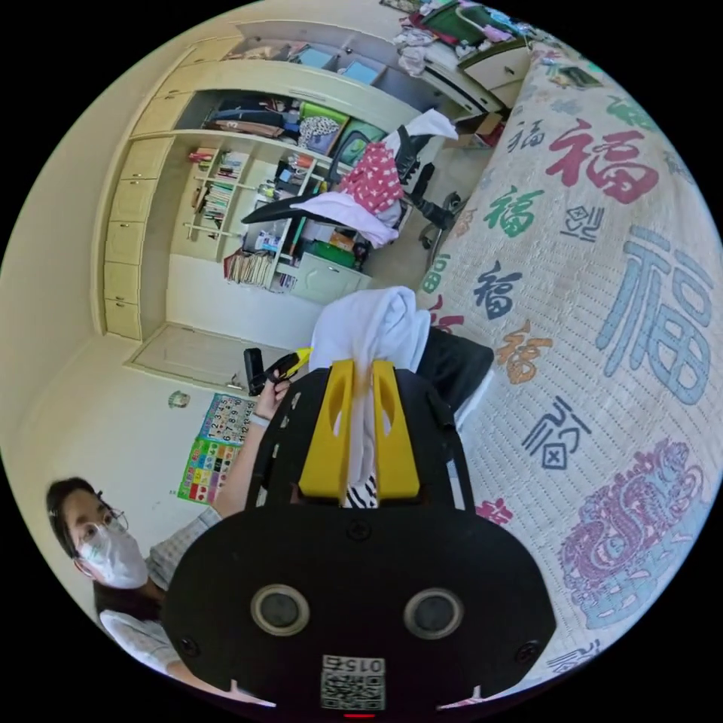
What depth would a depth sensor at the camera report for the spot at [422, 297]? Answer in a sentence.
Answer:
Along the camera's viewing axis, the spot at [422, 297] is 36cm out.
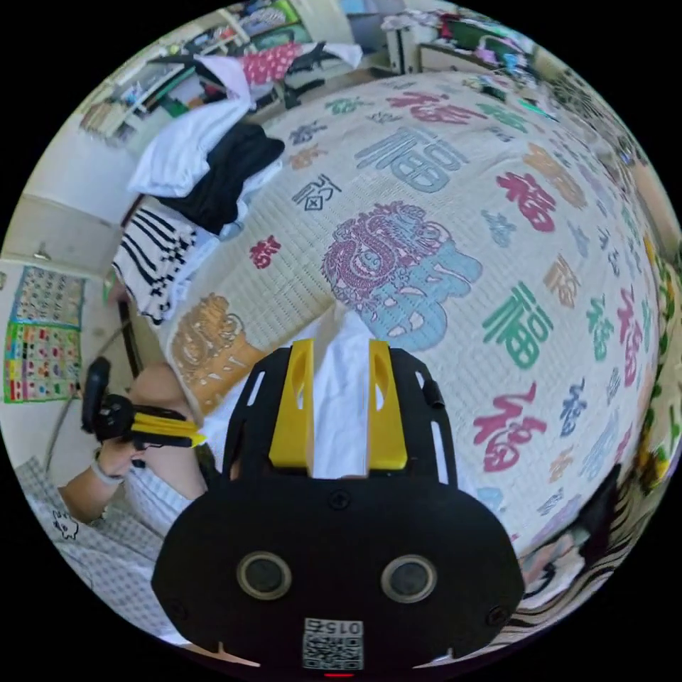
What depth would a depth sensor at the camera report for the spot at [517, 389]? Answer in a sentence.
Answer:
Along the camera's viewing axis, the spot at [517, 389] is 19cm out.
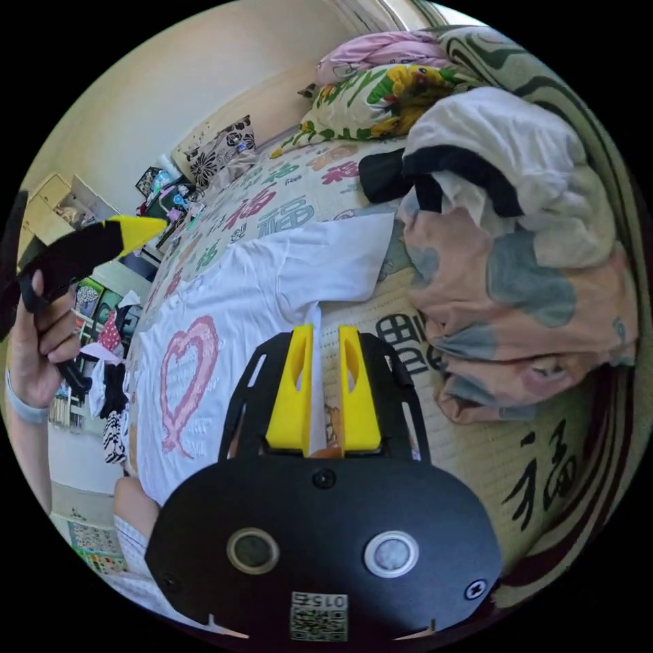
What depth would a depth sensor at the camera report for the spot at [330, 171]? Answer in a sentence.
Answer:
Along the camera's viewing axis, the spot at [330, 171] is 40cm out.
